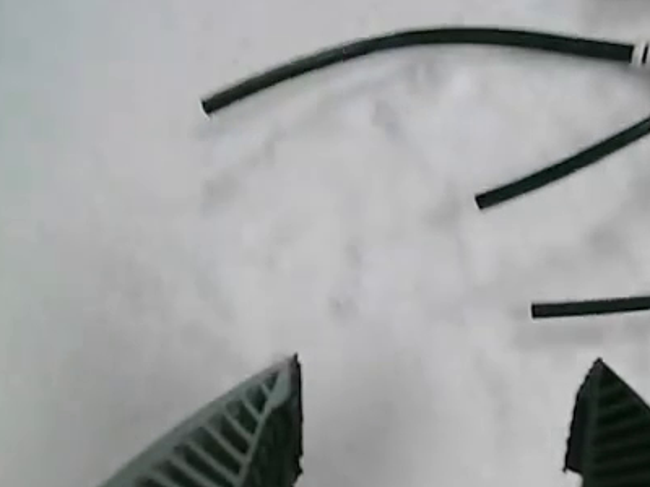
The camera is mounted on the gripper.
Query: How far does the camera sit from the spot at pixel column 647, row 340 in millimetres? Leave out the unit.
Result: 161
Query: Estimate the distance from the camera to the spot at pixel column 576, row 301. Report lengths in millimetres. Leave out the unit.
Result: 165
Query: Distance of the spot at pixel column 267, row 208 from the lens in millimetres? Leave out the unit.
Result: 193
